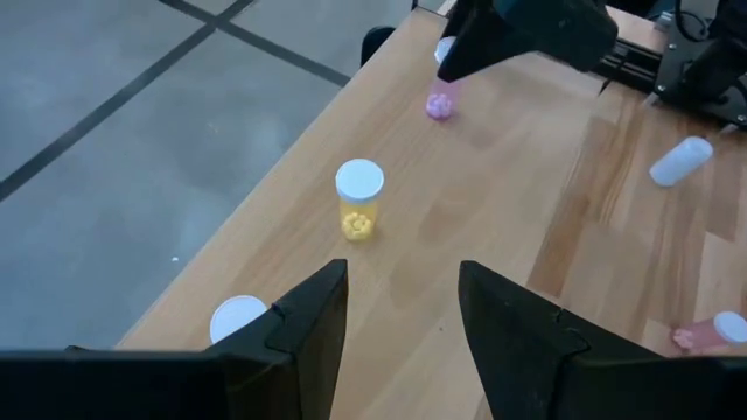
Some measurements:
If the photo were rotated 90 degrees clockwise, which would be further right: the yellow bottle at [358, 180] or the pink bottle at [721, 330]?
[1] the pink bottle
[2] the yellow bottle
2
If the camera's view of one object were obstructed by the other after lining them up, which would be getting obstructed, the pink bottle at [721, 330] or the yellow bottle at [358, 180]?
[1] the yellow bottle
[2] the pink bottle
2
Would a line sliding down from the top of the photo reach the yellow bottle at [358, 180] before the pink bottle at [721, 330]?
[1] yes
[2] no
1
